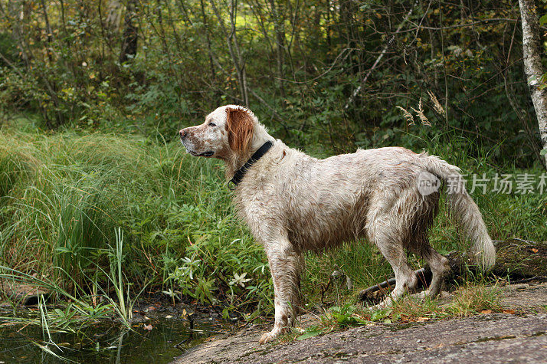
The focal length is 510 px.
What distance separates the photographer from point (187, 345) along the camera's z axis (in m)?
4.08

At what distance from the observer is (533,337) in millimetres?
2225

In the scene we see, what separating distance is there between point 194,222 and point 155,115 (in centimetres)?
349

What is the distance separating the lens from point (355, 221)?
150 inches

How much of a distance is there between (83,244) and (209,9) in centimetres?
503

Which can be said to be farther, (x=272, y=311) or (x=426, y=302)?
(x=272, y=311)

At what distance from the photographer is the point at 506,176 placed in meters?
5.98

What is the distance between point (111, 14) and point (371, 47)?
221 inches

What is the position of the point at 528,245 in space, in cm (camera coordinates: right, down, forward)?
(225, 56, 447)

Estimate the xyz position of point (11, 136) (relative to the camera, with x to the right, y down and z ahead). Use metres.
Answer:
(-3.93, -0.69, 7.74)

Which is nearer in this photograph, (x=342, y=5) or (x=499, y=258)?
(x=499, y=258)

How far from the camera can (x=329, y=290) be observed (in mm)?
4685

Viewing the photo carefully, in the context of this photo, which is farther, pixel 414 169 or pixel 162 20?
pixel 162 20

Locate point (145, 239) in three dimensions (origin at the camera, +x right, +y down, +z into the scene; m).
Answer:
(-1.32, 0.60, 5.32)

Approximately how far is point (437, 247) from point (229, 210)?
2.36 m

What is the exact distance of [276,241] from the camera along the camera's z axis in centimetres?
376

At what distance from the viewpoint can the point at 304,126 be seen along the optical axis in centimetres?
777

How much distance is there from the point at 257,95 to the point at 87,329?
4.74 meters

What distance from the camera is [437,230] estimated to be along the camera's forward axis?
16.5 feet

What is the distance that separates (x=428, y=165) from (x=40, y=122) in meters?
8.08

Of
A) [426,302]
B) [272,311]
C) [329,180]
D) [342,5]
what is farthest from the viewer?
[342,5]

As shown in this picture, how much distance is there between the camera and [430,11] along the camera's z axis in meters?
7.09

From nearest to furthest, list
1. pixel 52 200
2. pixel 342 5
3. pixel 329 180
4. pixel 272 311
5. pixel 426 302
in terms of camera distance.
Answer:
1. pixel 426 302
2. pixel 329 180
3. pixel 272 311
4. pixel 52 200
5. pixel 342 5
